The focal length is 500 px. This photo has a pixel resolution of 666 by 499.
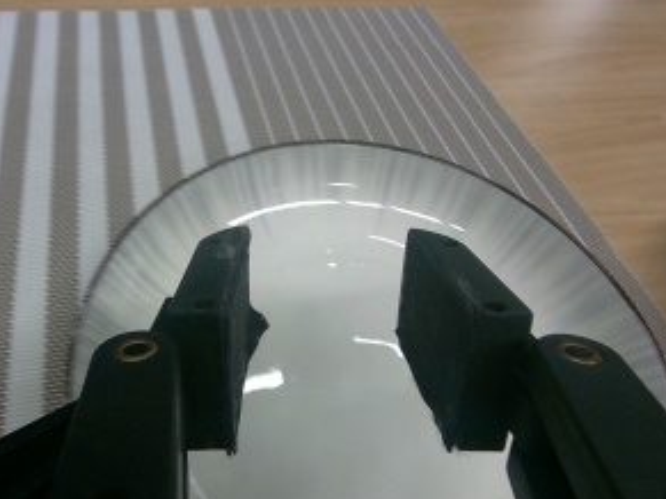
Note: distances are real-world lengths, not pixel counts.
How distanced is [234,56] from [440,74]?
0.12 m

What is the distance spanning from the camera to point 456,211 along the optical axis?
0.682ft

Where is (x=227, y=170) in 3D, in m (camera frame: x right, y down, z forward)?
(-0.040, -0.030, 0.187)

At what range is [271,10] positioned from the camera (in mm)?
323

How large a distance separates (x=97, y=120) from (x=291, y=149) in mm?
107

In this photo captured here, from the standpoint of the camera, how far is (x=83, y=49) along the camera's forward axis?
0.870ft

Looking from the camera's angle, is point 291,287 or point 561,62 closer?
point 291,287

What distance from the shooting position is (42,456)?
59 millimetres

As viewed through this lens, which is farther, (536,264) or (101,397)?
(536,264)

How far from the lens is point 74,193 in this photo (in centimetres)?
20.3

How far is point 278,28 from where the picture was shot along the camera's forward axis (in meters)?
0.31

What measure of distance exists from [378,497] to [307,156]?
0.411 ft

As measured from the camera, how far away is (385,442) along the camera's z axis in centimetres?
16.6

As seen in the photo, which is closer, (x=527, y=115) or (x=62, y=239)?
(x=62, y=239)

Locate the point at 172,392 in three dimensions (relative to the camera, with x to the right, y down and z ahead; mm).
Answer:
(-20, 18, 60)

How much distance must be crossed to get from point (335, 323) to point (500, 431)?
0.360 ft

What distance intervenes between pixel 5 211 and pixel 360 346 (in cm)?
15.3

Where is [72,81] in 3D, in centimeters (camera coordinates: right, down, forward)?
(-13.6, -8.8, 24.7)

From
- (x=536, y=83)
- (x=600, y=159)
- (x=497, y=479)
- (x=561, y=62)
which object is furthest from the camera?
(x=561, y=62)

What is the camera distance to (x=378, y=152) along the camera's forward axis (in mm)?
206

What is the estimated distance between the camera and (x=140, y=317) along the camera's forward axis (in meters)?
0.16

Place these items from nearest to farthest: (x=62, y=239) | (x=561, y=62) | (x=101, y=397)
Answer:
(x=101, y=397) < (x=62, y=239) < (x=561, y=62)

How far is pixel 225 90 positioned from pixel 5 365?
0.567ft
